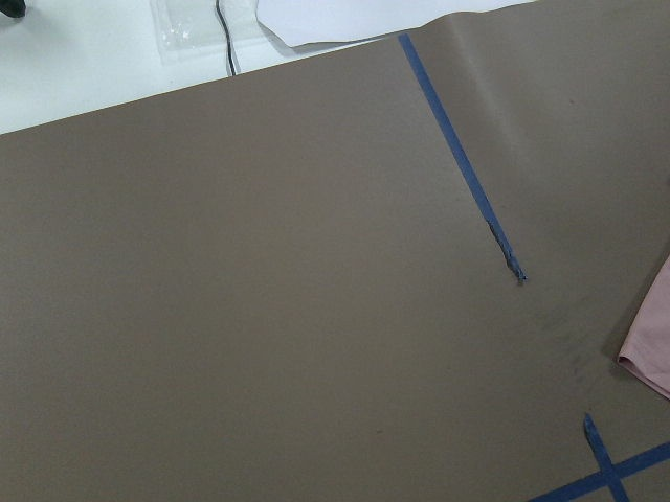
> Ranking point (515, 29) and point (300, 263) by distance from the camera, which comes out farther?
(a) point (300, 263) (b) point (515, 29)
b
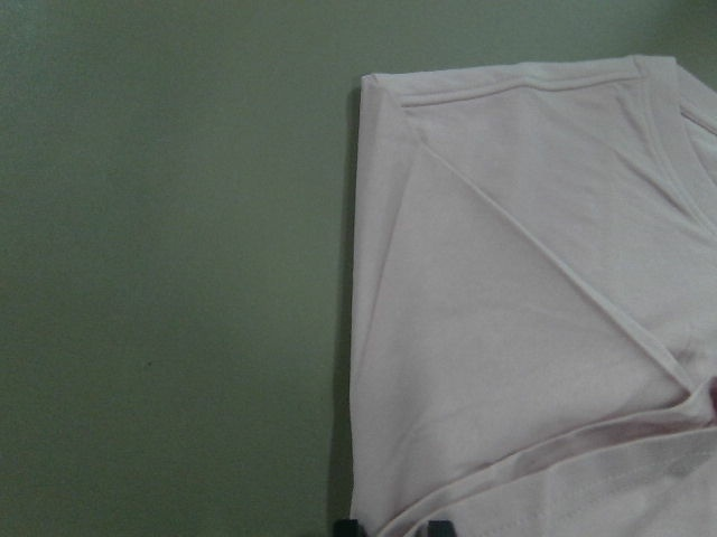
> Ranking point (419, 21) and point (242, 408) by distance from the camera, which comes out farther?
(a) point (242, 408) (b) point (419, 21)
b
